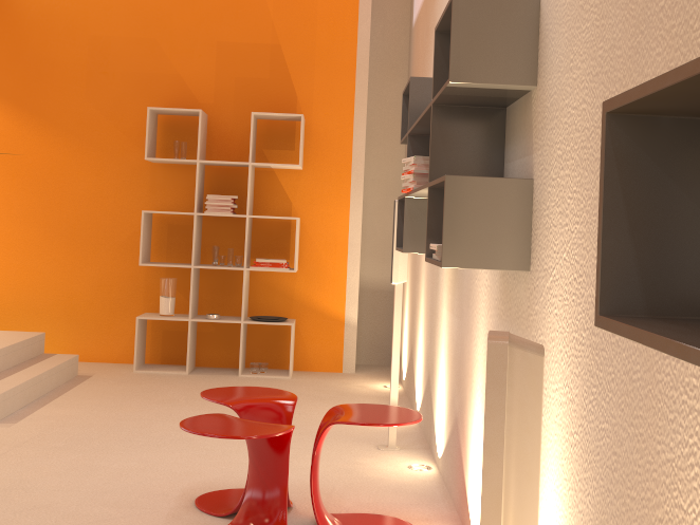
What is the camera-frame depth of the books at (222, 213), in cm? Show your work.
Edge pixels: (204, 213), (235, 212)
Physical span across the view ≈ 23.8 cm
Span in pixels = √((235 − 204)² + (213 − 212)²) = 31 px
Focal length ≈ 940 px
Depth = focal length × physical span ÷ span in pixels = 940 × 23.8 ÷ 31 = 721.7 cm
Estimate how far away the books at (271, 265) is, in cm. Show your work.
Edge pixels: (253, 264), (289, 265)
Physical span across the view ≈ 27.0 cm
Span in pixels = √((289 − 253)² + (265 − 264)²) = 36 px
Depth = focal length × physical span ÷ span in pixels = 940 × 27.0 ÷ 36 = 705.0 cm
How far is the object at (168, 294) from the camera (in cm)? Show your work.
Edge pixels: (168, 278), (167, 315)
Physical span across the view ≈ 28.8 cm
Span in pixels = √((168 − 167)² + (315 − 278)²) = 37 px
Depth = focal length × physical span ÷ span in pixels = 940 × 28.8 ÷ 37 = 731.7 cm
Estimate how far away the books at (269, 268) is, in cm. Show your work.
Edge pixels: (249, 268), (295, 270)
Physical span across the view ≈ 35.1 cm
Span in pixels = √((295 − 249)² + (270 − 268)²) = 46 px
Depth = focal length × physical span ÷ span in pixels = 940 × 35.1 ÷ 46 = 717.3 cm
